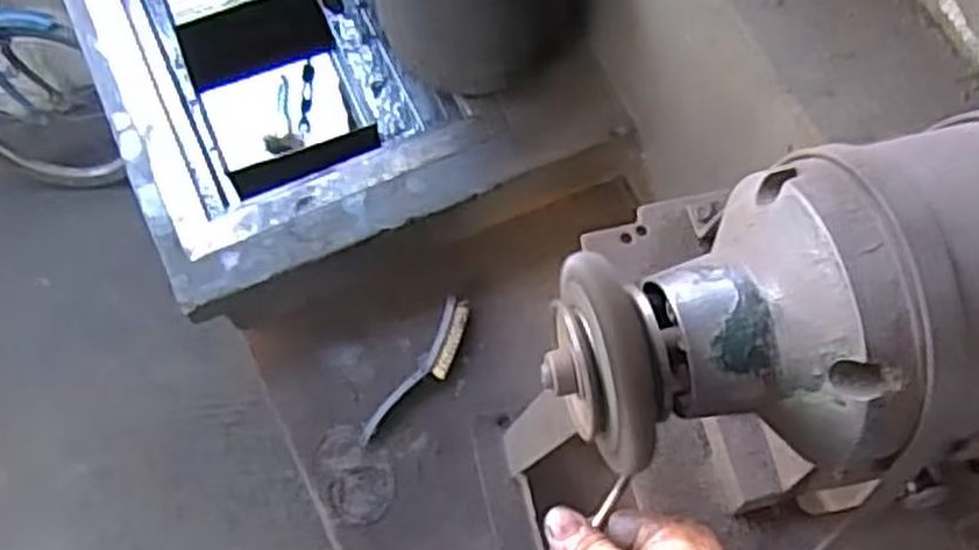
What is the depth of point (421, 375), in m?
1.373
